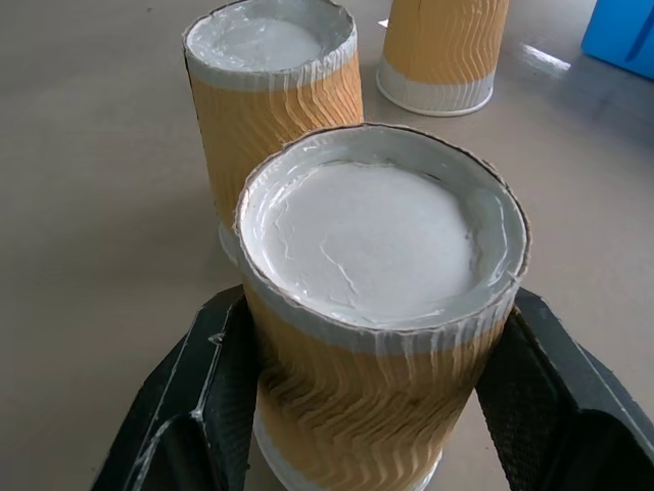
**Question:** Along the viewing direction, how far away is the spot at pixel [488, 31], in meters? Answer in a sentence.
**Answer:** The spot at pixel [488, 31] has a depth from the camera of 0.196 m.

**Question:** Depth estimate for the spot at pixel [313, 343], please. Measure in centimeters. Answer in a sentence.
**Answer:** The distance from the camera to the spot at pixel [313, 343] is 6.5 cm.

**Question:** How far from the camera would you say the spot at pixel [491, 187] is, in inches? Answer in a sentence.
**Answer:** The z-distance from the camera to the spot at pixel [491, 187] is 3.1 in.

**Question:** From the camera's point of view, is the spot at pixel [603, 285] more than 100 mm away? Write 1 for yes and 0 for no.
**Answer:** 1

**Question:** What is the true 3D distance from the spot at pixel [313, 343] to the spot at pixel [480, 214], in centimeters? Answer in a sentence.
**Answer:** The distance from the spot at pixel [313, 343] to the spot at pixel [480, 214] is 4.1 cm.

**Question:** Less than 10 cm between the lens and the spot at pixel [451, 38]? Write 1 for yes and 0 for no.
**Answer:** 0

